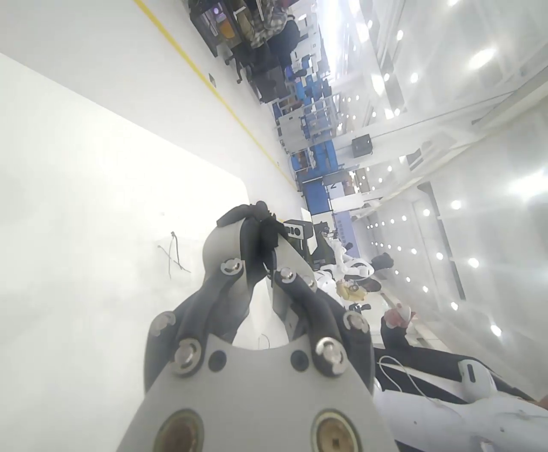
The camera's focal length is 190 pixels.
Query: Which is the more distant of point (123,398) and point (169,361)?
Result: point (123,398)
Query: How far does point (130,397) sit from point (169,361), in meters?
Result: 0.32
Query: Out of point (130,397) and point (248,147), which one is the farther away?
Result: point (248,147)
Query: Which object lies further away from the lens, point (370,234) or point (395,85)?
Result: point (370,234)
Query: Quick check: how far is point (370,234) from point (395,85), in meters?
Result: 4.25
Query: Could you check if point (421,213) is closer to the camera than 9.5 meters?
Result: Yes
